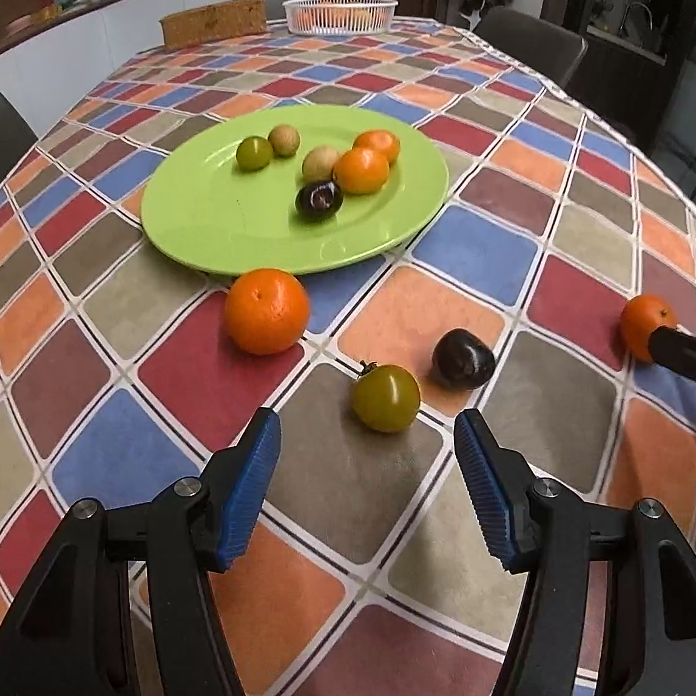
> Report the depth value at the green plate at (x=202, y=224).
Approximately 22.1 cm.
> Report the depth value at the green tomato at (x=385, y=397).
Approximately 14.5 cm.
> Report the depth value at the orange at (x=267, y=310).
Approximately 15.6 cm.
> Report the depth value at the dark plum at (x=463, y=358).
Approximately 15.7 cm.
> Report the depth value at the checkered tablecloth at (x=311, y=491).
Approximately 14.2 cm.
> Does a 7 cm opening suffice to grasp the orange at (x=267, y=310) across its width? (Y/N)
Y
